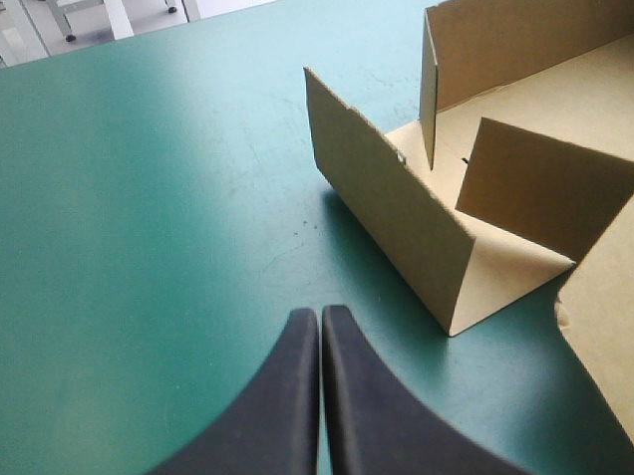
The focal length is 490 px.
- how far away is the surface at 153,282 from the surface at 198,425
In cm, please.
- Straight line: 12.2 cm.
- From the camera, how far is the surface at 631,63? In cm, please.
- Estimated at 47.0 cm.
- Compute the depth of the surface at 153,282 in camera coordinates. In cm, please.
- The depth is 37.5 cm.
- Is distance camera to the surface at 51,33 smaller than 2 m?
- no
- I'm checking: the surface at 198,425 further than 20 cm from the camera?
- yes
